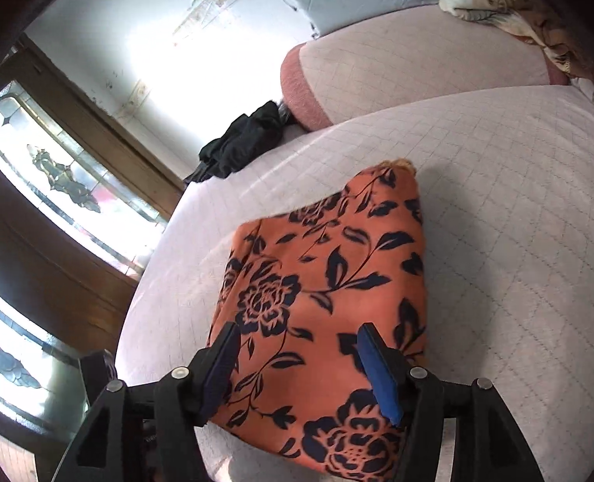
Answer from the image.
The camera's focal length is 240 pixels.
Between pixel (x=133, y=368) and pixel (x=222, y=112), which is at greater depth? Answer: pixel (x=222, y=112)
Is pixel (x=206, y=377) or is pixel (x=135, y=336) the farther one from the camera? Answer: pixel (x=135, y=336)
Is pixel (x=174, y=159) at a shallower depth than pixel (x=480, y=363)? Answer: no
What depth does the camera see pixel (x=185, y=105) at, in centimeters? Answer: 90.3
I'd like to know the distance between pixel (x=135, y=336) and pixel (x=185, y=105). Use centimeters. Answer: 99.7
